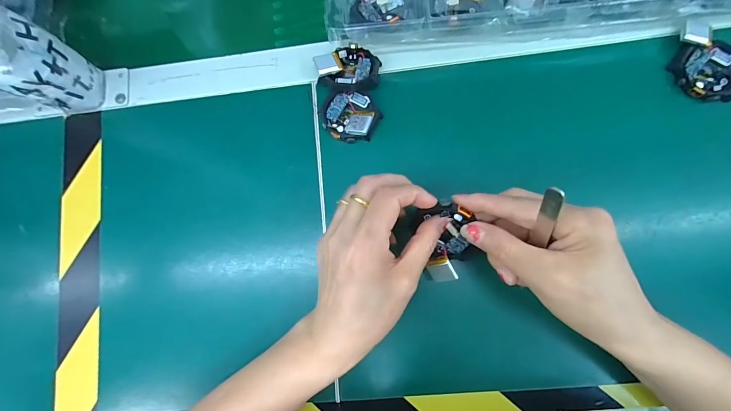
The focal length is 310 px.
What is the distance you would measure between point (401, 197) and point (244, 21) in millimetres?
394

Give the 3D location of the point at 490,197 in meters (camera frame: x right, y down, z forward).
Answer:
(0.081, -0.005, 0.204)

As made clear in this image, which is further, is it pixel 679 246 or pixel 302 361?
pixel 679 246

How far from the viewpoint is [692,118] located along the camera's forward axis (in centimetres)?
27.0

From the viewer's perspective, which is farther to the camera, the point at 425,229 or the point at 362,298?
the point at 425,229

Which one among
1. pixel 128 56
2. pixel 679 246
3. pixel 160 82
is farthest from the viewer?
pixel 128 56

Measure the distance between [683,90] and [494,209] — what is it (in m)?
0.22

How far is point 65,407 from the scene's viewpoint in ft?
0.90

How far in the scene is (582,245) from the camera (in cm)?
17.6

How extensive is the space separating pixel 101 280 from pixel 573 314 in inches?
14.64

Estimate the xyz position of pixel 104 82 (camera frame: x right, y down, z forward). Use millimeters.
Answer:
(-258, -122, 311)

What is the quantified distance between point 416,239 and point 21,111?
404mm

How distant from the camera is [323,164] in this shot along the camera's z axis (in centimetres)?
28.7

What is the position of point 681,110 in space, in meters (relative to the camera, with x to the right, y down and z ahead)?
(0.272, -0.082, 0.270)

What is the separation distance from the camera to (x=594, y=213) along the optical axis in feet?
0.58

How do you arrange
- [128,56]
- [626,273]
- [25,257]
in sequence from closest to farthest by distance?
[626,273] < [128,56] < [25,257]

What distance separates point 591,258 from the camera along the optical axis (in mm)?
175

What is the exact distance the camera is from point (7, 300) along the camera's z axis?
41.2 cm

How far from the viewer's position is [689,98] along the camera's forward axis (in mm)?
269

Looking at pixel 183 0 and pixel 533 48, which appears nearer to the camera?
pixel 533 48

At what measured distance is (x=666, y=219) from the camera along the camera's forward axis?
263 millimetres

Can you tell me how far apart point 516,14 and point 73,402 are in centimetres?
51.2

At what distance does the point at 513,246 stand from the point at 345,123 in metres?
0.17
